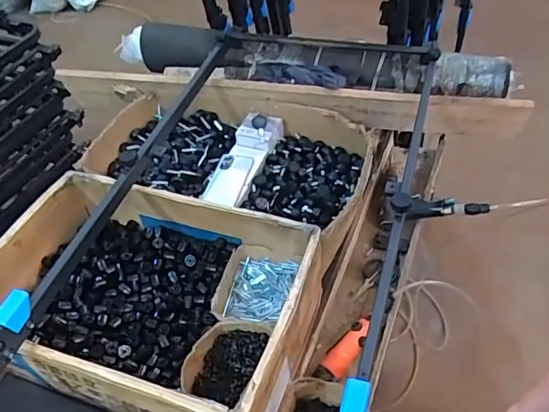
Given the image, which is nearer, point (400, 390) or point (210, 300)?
point (210, 300)

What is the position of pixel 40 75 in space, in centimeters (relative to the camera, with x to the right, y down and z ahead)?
(-86.2, -48.2, 188.0)

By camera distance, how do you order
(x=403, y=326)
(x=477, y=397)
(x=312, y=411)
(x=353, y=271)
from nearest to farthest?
(x=312, y=411) < (x=353, y=271) < (x=477, y=397) < (x=403, y=326)

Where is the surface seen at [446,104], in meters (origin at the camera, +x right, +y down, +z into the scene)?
(0.351, -0.209, 1.043)

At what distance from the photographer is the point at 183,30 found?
1.309 meters

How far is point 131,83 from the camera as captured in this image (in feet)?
4.081

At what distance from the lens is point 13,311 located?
70.0 cm

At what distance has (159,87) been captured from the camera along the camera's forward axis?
1.238 m

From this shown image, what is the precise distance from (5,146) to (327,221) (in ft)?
5.746

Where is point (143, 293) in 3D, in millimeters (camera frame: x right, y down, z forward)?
(-242, 161, 943)

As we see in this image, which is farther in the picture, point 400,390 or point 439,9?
point 400,390

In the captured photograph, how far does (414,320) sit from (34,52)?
1.592 m

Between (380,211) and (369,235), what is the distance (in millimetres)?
56

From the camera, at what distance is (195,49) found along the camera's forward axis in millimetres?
1321

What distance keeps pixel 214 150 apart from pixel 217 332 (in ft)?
1.649

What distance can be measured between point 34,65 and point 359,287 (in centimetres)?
151.4

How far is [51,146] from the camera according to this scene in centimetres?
212.7

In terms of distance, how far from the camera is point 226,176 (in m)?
1.092

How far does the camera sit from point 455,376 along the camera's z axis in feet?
4.808

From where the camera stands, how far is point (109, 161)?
1181 mm

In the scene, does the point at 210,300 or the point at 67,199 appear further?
the point at 67,199

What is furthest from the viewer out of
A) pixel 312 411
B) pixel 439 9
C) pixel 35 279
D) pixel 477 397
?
pixel 477 397

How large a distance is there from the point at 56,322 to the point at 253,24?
0.973 meters
